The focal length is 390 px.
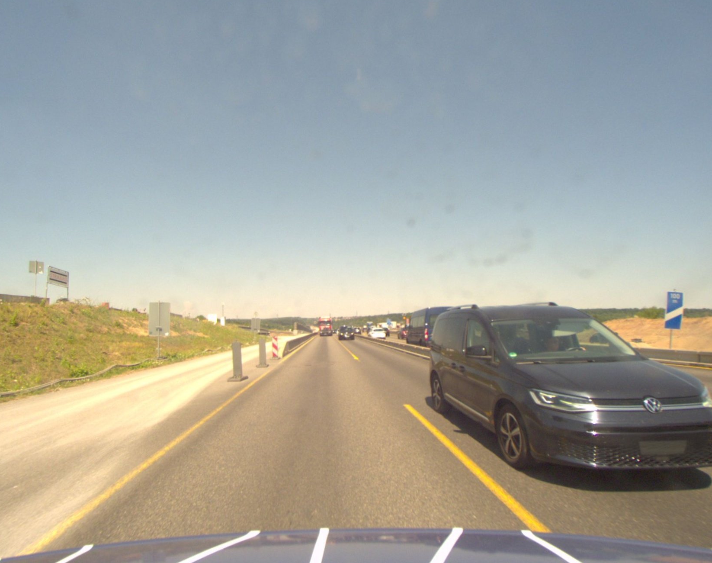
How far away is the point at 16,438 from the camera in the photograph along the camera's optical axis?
594 centimetres

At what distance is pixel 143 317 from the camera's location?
34674 millimetres

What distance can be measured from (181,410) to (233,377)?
18.9 ft

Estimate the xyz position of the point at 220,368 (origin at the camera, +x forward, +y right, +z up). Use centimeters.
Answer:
(1712, -616, -394)

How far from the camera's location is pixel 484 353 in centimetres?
716

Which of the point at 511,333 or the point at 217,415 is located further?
the point at 217,415

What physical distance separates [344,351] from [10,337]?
1792 cm

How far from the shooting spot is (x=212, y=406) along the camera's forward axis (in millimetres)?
8353

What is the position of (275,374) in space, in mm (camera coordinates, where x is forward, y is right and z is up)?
(14189, -3022, -3465)

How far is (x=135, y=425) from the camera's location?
6733 mm

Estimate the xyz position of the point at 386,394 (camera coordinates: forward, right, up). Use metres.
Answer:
(9.50, 0.74, -2.78)

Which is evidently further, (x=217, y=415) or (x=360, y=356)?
(x=360, y=356)

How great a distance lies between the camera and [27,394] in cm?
1047

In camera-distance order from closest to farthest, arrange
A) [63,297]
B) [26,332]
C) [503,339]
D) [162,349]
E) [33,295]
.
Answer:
[503,339] < [26,332] < [33,295] < [63,297] < [162,349]

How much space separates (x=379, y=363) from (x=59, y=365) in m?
14.2

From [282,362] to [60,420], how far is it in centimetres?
1214

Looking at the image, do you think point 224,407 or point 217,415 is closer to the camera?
point 217,415

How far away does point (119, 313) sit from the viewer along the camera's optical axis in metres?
31.1

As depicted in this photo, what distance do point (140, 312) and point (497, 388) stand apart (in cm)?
3995

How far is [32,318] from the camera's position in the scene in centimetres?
1917

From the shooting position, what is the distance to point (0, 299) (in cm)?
1863

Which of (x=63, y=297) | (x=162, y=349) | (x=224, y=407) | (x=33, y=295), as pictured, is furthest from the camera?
(x=162, y=349)

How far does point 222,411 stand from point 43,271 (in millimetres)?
22838
